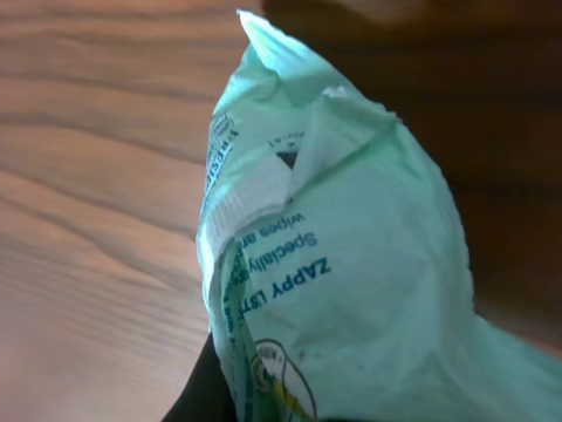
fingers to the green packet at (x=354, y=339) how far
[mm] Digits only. 42
